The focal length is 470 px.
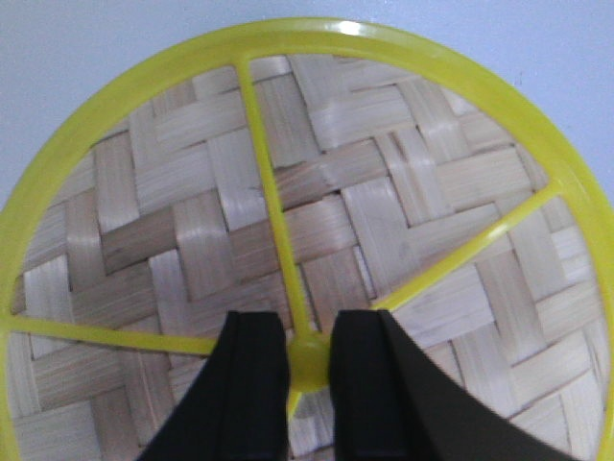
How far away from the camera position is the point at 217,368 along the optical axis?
9.0 centimetres

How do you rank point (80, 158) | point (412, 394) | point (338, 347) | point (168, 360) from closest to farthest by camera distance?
point (412, 394), point (338, 347), point (168, 360), point (80, 158)

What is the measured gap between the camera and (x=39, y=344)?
139 mm

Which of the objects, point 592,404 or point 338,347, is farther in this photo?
point 592,404

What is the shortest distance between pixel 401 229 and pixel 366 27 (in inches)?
2.86

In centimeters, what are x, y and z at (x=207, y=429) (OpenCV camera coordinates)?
(-1.5, 3.3, 7.5)

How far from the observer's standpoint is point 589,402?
5.46 inches

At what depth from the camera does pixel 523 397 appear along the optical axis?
13.3cm

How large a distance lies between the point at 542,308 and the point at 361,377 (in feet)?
0.25

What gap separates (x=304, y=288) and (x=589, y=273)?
8.9 centimetres

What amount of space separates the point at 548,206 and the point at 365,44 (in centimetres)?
7.9

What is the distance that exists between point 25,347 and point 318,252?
3.56 inches

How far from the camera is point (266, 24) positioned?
0.16 m

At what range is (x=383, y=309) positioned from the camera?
113mm

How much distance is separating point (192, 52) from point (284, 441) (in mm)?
129

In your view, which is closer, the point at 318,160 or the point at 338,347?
the point at 338,347

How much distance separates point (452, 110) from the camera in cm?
15.6

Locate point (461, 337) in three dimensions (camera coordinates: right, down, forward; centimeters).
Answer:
(4.4, 3.3, 13.3)

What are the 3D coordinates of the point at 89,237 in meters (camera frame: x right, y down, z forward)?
(-0.065, 0.006, 0.145)

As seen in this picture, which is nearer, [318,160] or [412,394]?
[412,394]

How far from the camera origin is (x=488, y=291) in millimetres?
137

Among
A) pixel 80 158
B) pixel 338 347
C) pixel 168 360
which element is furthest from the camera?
pixel 80 158

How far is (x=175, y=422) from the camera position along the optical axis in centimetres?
7.6
